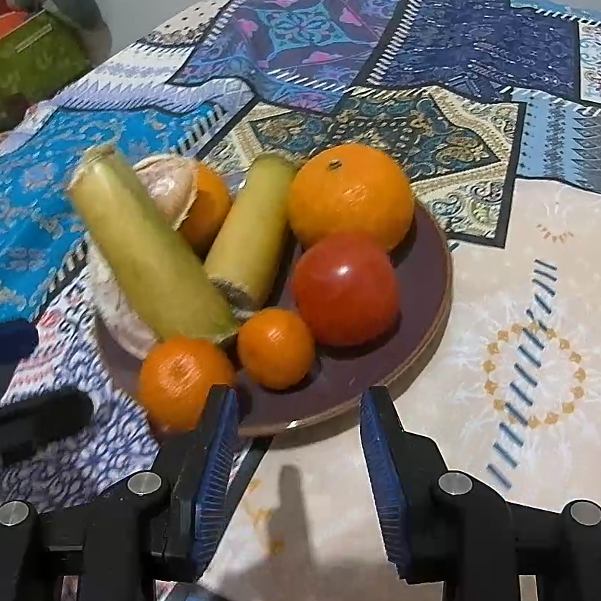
left or right: which way does the patchwork cloth at [592, 366] go to reach the red tomato at [345, 292]?
left
is the patchwork cloth at [592, 366] down or up from the orange at [353, 188] in the frame
down
Please say whether the brown plate at [341, 376] appears left or right of the patchwork cloth at [592, 366] in the photo.
left
Judging by the photo, is the patchwork cloth at [592, 366] more to the left or more to the right than the orange at [353, 188]?
right
In terms of width, is the red tomato at [345, 292] smaller than 0.08 m? Reply YES or NO.
YES
From what you can see on screen, is the orange at [353, 188] up or down from the brown plate at [341, 376]?
up
